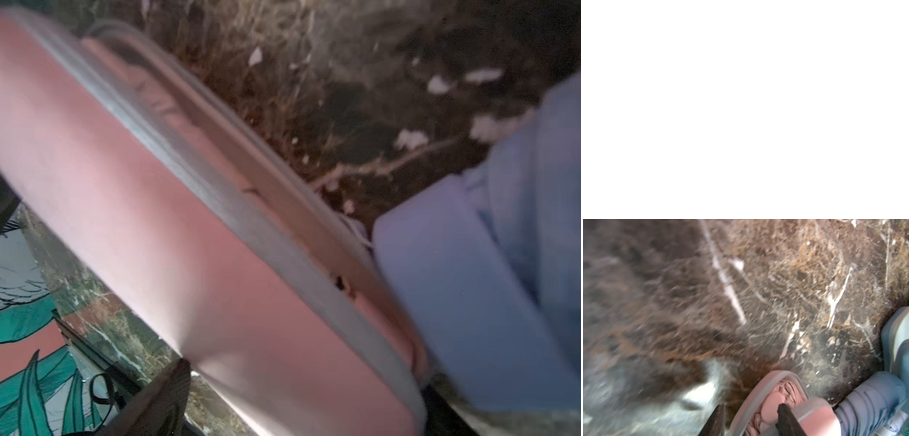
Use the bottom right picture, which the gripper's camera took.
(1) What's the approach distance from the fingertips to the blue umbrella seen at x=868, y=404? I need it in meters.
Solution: The gripper's remaining advance to be level with the blue umbrella seen at x=868, y=404 is 0.072m.
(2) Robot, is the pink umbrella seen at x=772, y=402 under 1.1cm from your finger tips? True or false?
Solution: false
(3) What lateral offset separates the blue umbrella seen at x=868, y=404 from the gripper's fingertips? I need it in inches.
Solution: The left-right offset of the blue umbrella seen at x=868, y=404 with respect to the end effector is 6.6in right.
